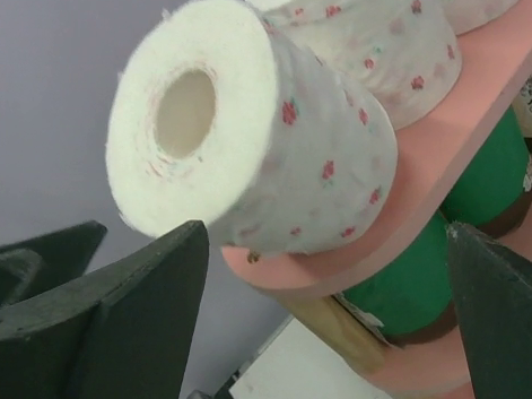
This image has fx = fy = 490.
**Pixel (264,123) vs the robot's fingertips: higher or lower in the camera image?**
Higher

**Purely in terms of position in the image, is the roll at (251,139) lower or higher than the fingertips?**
Higher

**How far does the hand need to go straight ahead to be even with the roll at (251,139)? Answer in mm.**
51 millimeters

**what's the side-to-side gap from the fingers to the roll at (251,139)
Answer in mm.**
Left 30 millimeters

